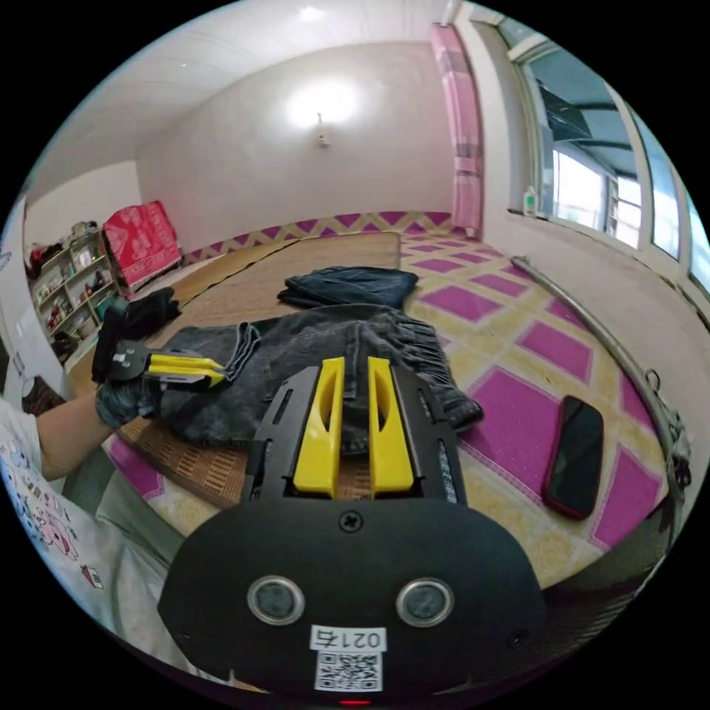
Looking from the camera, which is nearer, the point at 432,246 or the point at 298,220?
the point at 432,246

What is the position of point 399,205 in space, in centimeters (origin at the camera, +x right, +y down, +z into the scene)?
(40.4, -148.4, 166.9)

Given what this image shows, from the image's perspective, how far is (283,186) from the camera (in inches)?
65.24

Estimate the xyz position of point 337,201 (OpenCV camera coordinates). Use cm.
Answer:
(-20.1, -158.1, 172.9)

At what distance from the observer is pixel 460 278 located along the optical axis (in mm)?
744

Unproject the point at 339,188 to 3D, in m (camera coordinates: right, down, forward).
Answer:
(-0.175, -1.681, 1.633)

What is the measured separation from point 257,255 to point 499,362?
1817 millimetres

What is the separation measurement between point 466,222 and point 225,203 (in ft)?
8.629

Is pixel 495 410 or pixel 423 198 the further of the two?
pixel 423 198

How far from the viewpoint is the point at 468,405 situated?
25.7 cm

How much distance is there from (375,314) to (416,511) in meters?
0.433

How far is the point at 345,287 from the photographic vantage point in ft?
1.919

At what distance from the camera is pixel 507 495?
0.201 metres

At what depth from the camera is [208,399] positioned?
13.24 inches

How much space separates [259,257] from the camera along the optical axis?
142.0cm

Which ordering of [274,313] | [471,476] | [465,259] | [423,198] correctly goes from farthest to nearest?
[423,198]
[465,259]
[274,313]
[471,476]

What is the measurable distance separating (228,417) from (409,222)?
2173 millimetres

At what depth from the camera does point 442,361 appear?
0.339 meters

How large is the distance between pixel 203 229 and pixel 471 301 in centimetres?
322.3

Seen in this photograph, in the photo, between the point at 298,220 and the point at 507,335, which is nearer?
the point at 507,335

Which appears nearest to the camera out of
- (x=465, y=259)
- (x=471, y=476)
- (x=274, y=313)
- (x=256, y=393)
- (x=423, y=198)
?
(x=471, y=476)

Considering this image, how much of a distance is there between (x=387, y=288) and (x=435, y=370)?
328mm

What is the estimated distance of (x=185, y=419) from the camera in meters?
0.296
